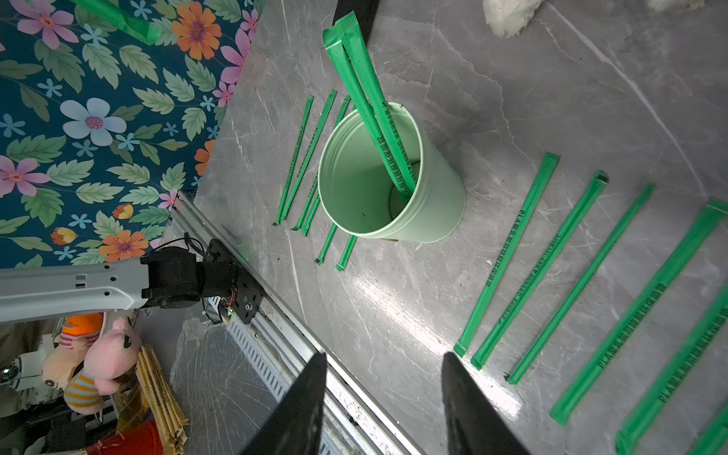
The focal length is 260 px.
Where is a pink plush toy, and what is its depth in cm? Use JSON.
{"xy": [110, 359], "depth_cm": 60.8}
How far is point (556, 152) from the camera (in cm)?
27.8
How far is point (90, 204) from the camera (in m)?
0.57
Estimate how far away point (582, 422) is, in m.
0.24
